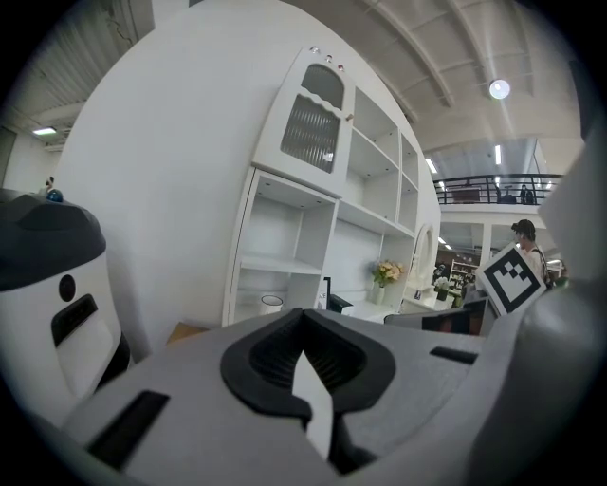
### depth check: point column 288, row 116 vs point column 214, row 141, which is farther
point column 214, row 141

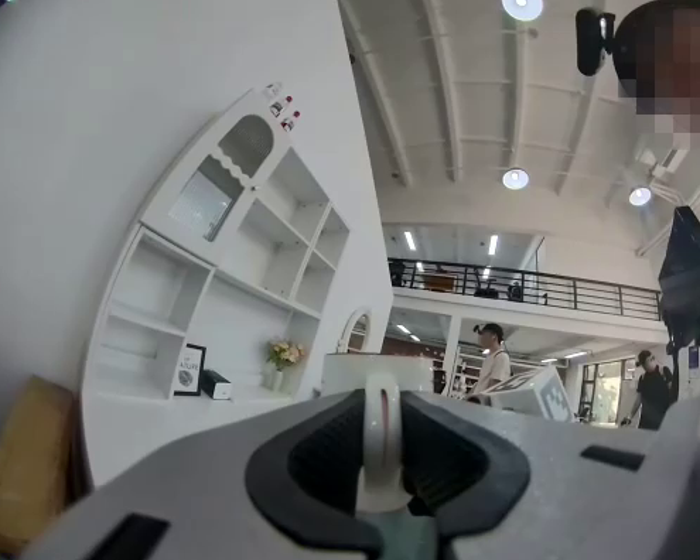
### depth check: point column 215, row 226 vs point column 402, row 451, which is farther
point column 215, row 226

